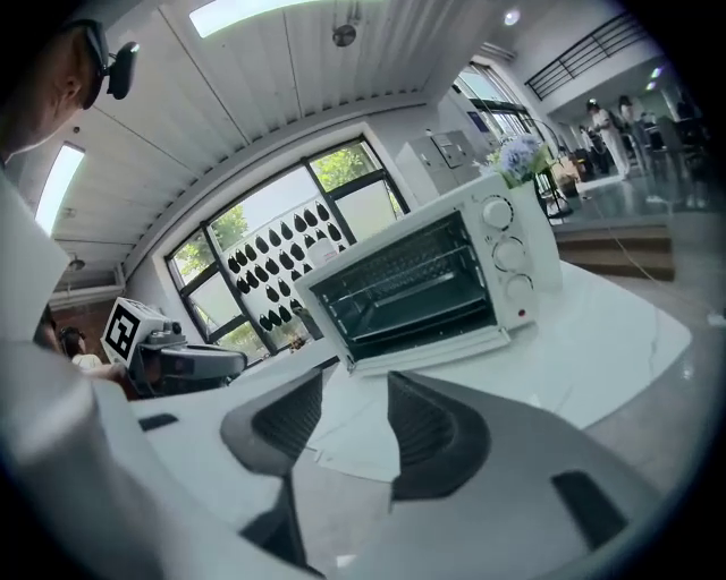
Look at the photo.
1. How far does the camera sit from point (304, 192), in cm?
~211.4 cm.
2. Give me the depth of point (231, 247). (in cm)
~205.2 cm.
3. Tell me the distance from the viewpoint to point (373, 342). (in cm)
~40.6 cm.
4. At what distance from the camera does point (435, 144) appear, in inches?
~56.9 in.
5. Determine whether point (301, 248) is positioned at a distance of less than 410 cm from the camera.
Yes.
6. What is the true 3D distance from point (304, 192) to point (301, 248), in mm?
~801 mm.
